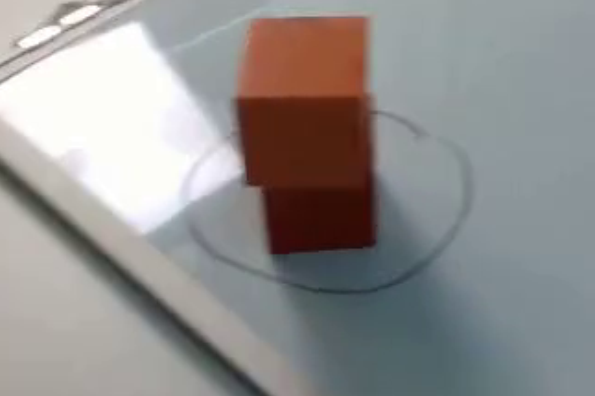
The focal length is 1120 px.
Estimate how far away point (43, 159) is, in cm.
56.5
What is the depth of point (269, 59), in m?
0.448
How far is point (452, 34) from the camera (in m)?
0.616
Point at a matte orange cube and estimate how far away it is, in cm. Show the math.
Position in the image: (304, 104)
Opposite edges: (303, 17), (303, 186)
Size in the image = 186 - 17 = 169 px
True size ~ 6.9 cm
Distance from the camera = focal length * true size / size in the image = 1120 * 6.9 / 169 = 45.7 cm
